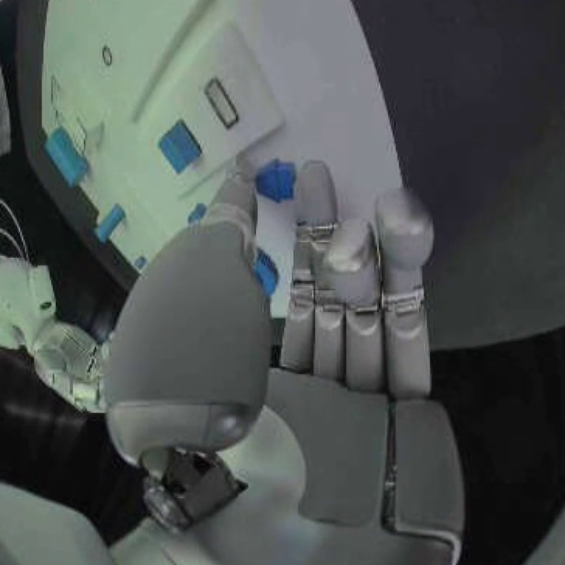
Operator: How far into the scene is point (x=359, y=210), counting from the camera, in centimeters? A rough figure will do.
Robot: 13 centimeters
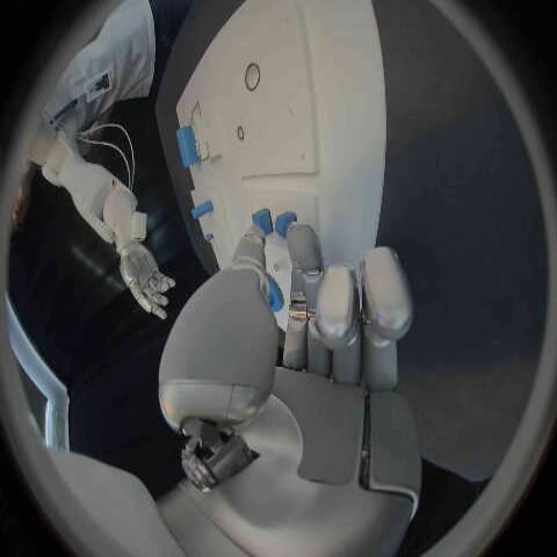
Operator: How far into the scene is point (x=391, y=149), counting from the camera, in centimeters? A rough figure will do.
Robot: 7 centimeters
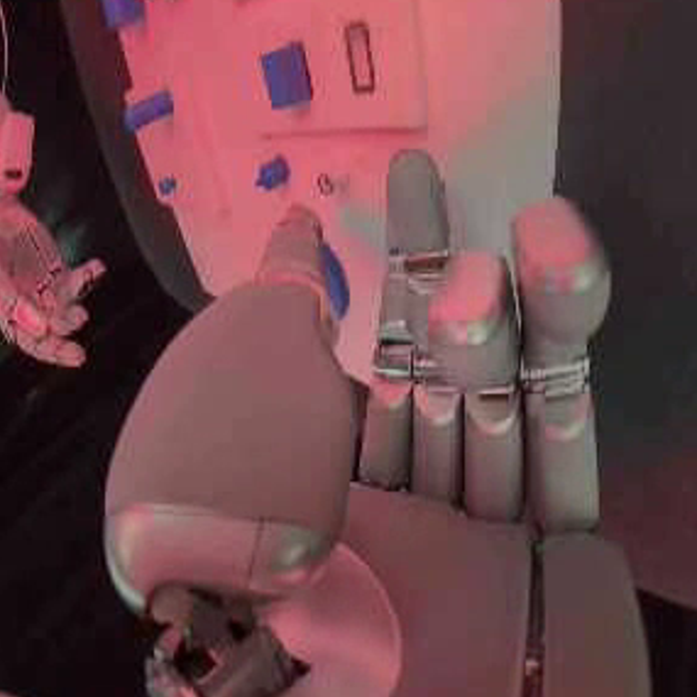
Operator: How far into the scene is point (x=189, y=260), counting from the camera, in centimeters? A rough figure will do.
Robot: 39 centimeters
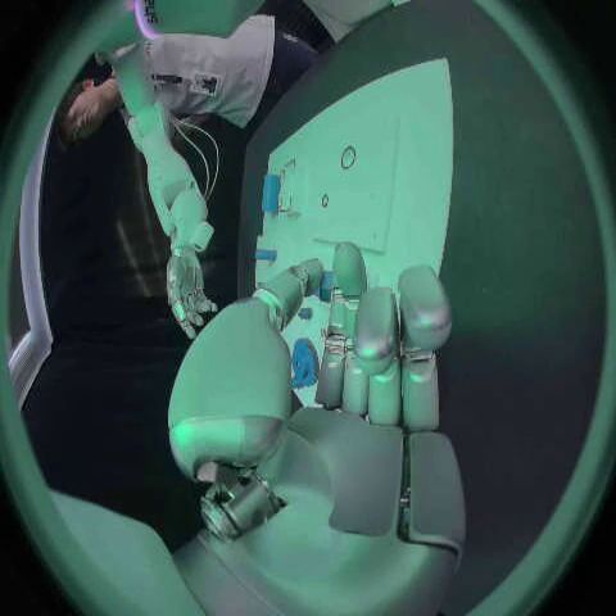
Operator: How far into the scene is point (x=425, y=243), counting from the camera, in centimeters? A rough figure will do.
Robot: 12 centimeters
